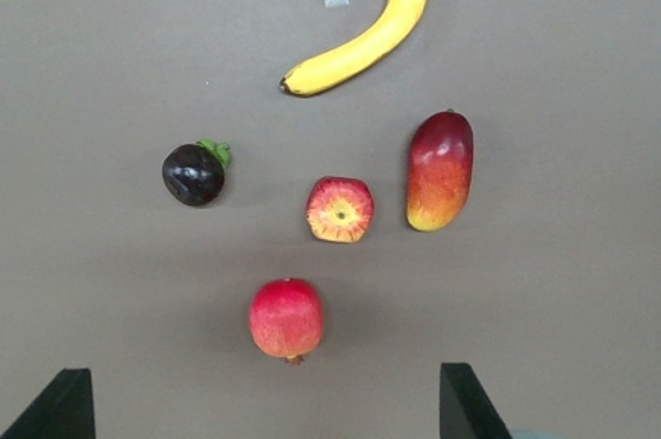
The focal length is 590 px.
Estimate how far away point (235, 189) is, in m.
0.620
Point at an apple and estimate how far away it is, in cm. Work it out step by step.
Position in the image: (338, 209)
Edges: (307, 207), (373, 213)
Span in pixels = sqrt((373 - 307)**2 + (213 - 207)**2) = 66 px
Physical span ~ 6.5 cm
Depth = focal length * physical span / span in pixels = 590 * 6.5 / 66 = 58.1 cm
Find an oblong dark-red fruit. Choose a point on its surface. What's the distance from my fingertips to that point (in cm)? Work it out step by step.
Where the fingertips would meet: at (271, 378), depth ~ 16.4 cm
Oblong dark-red fruit: at (441, 171), depth ~ 56.3 cm
Forward = object depth - fingertip depth = 56.3 - 16.4 = 39.9 cm
Right of the fingertips ~ 13.8 cm
Down from the fingertips ~ -4.8 cm
Total distance = sqrt(forward**2 + right**2 + down**2) = sqrt(39.9**2 + 13.8**2 + (-4.8)**2) = 42.5 cm
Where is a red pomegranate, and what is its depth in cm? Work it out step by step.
Position in the image: (287, 318)
Edges: (286, 279), (286, 359)
Span in pixels = 359 - 279 = 80 px
Physical span ~ 7.8 cm
Depth = focal length * physical span / span in pixels = 590 * 7.8 / 80 = 57.5 cm
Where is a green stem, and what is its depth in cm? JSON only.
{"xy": [219, 152], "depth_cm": 59.6}
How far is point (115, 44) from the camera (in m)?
0.605
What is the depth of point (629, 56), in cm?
60.8
